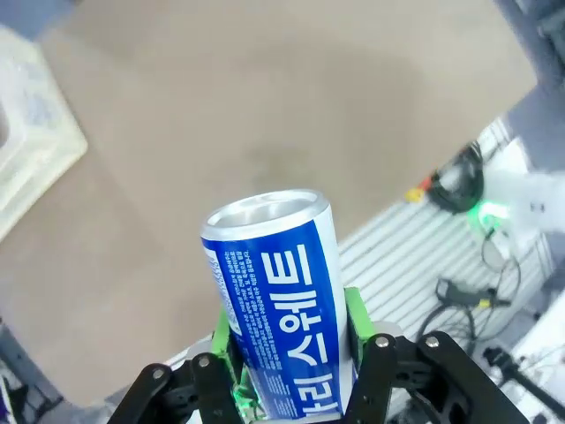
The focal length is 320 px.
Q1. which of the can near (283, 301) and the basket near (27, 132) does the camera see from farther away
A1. basket

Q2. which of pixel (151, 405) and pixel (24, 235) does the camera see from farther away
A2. pixel (24, 235)

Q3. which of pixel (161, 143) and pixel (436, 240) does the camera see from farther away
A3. pixel (436, 240)

